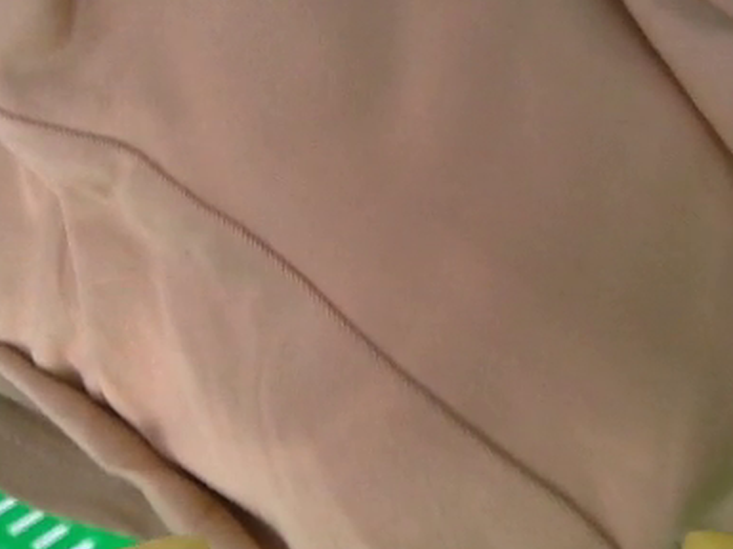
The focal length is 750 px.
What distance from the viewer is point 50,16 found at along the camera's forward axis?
120 millimetres

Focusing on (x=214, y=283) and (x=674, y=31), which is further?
(x=214, y=283)

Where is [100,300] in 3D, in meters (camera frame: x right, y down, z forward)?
(-0.046, 0.005, 0.136)

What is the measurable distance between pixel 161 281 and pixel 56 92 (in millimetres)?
34

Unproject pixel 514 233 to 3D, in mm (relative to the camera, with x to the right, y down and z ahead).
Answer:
(21, -6, 105)

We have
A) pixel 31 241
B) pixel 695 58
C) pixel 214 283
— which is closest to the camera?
pixel 695 58

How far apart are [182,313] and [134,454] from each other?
36 mm

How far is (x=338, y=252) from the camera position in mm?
110

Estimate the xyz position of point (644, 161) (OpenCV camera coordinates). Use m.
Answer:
(0.038, -0.016, 0.101)

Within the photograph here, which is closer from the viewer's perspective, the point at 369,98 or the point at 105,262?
the point at 369,98

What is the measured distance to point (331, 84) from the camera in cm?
10.9

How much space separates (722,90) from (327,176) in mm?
55

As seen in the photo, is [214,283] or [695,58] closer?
[695,58]

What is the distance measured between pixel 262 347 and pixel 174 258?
0.021 metres

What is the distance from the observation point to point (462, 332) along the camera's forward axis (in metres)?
0.106

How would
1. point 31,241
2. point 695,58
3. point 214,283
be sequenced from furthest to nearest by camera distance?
point 31,241 > point 214,283 > point 695,58

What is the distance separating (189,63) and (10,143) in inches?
1.39

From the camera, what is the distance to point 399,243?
0.354 ft

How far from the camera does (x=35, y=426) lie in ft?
0.547

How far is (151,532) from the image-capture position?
0.151 meters

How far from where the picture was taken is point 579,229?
10.3cm

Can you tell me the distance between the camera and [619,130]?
0.101m
